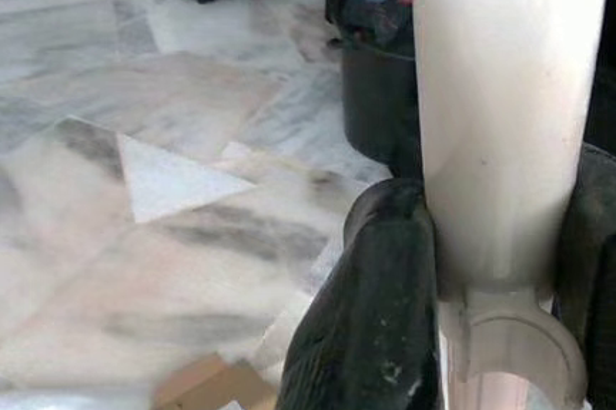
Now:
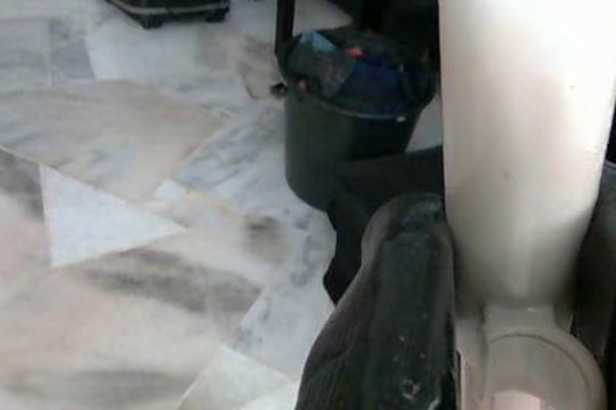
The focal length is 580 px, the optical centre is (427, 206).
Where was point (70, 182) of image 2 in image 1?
[145, 147]
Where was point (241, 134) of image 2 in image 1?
[299, 96]
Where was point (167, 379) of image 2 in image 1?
[248, 320]
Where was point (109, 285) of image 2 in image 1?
[188, 238]
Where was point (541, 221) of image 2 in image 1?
moved
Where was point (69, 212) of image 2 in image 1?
[146, 174]
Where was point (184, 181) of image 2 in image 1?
[249, 141]
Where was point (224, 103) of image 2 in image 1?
[281, 67]
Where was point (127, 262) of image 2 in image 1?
[203, 217]
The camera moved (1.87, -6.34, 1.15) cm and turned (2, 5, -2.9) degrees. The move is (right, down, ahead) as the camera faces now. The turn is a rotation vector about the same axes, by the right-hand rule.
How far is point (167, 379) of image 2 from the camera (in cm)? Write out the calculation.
Same point in image 1: (248, 320)
Lens distortion: small
With the camera's turn undone = (248, 320) rotated by (-2, -5, 2.9) degrees = (183, 334)
Shift in y = 334 - 379 = -45 px
Pixels from centre = 334 - 206 = 128 px
Depth = (focal length × move down - pixels from centre × move ahead) / shift = (580 × (-6.34) - 128 × 1.15) / (-45) = (-3677.2 - 147.2) / (-45) = -3824.4 / (-45) = 85.0 cm
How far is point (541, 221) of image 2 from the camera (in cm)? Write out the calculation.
Same point in image 1: it moved, so can't triangulate
Estimated depth ≈ 7.5 cm
